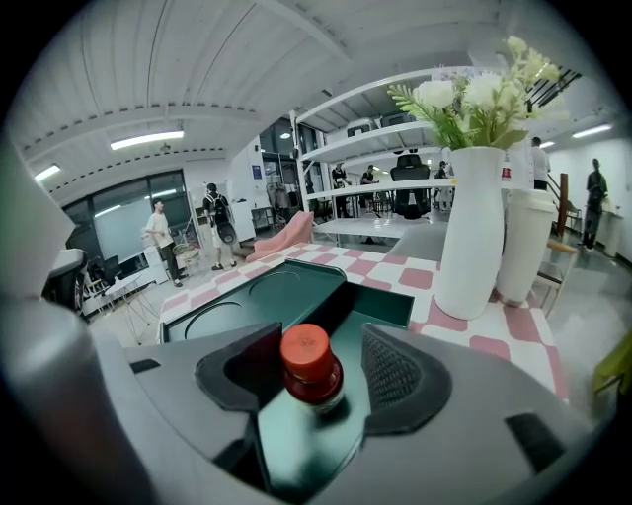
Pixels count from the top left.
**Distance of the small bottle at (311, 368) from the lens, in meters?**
approximately 0.068 m

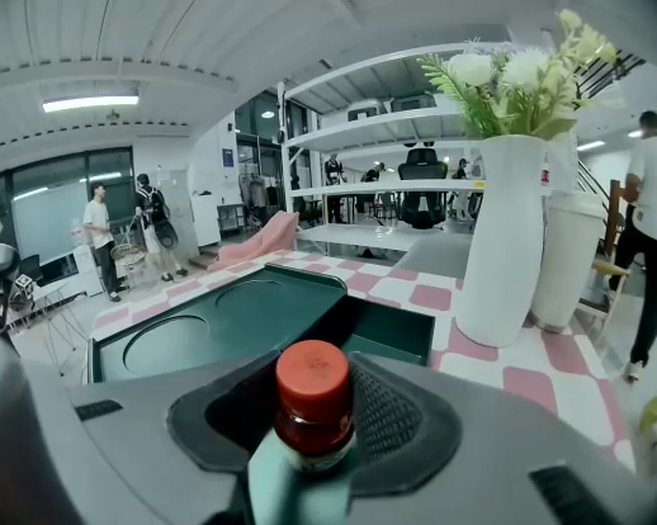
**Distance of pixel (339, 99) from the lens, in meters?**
approximately 1.433 m

